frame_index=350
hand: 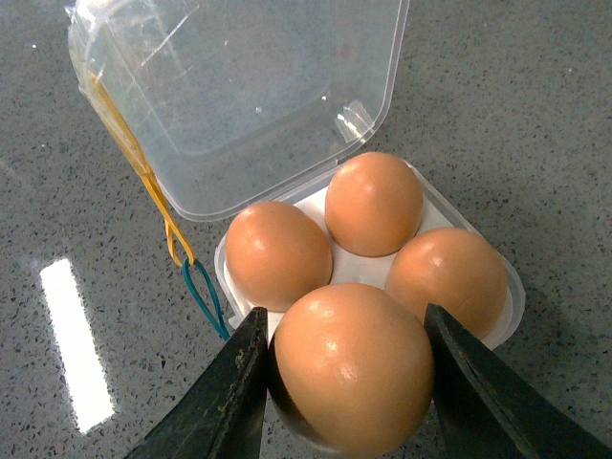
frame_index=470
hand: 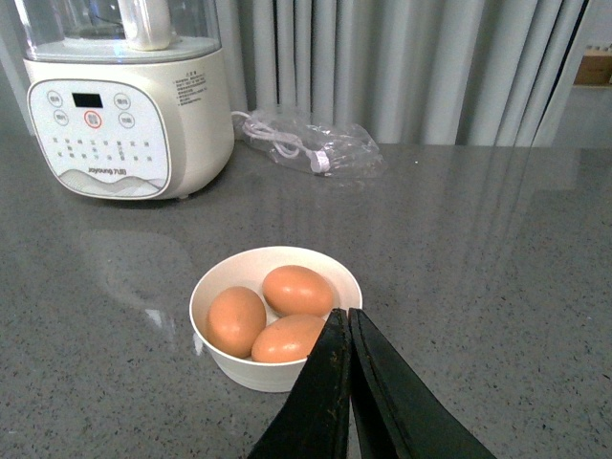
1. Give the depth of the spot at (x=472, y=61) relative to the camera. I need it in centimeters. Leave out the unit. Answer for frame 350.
27.3
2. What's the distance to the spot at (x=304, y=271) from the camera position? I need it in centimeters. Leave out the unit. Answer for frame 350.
14.6
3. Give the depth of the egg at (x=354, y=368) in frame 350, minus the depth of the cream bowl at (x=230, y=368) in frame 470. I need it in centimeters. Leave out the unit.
-15.8
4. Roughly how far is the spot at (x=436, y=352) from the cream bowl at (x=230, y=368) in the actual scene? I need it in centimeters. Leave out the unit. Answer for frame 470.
15.3
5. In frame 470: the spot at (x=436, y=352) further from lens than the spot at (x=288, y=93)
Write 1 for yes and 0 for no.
0
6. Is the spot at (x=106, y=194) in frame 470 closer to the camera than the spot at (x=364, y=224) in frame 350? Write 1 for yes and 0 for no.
0
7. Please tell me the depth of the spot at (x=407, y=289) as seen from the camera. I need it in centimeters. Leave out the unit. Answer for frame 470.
34.4
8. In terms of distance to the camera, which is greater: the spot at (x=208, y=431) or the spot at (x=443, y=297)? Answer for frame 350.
spot at (x=443, y=297)
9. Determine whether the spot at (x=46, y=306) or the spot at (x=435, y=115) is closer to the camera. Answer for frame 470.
spot at (x=46, y=306)
